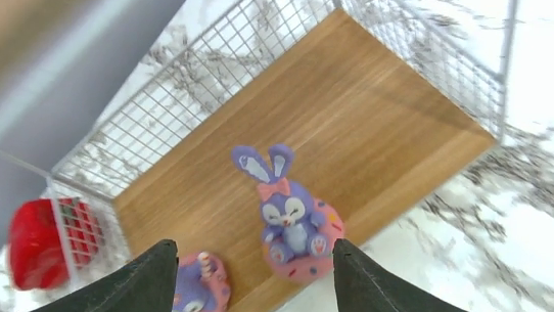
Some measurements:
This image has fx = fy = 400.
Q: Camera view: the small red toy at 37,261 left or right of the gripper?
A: That's left.
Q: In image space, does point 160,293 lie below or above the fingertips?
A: In the image, point 160,293 is below the fingertips.
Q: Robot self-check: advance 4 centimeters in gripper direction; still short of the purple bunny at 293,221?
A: Yes
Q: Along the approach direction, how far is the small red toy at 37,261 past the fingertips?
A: About 4.4 inches.
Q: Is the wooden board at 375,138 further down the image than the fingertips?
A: No.
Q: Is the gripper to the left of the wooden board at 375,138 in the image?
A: Yes
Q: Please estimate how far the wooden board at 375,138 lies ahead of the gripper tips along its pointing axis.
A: I'd say 5.9 inches.
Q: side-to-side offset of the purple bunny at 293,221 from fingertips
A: 0.9 inches right or so.
